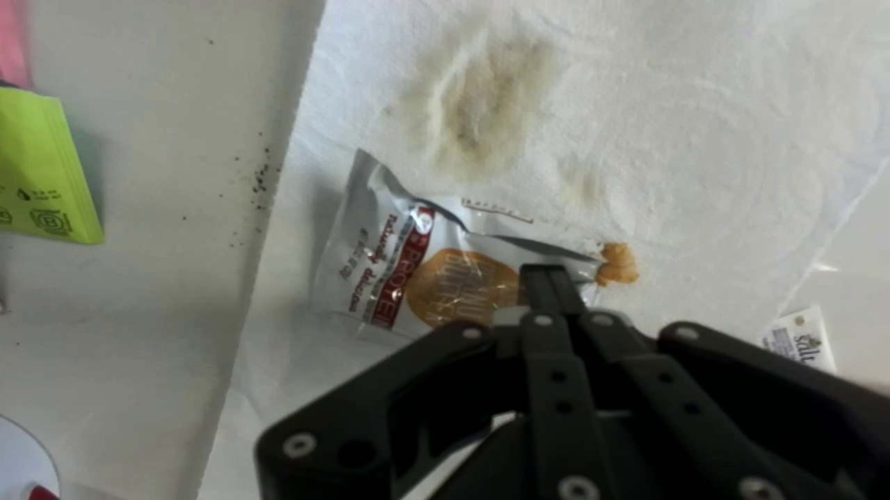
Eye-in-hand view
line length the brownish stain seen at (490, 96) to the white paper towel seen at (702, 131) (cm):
7
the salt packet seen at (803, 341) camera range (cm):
19
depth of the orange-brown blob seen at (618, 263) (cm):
18
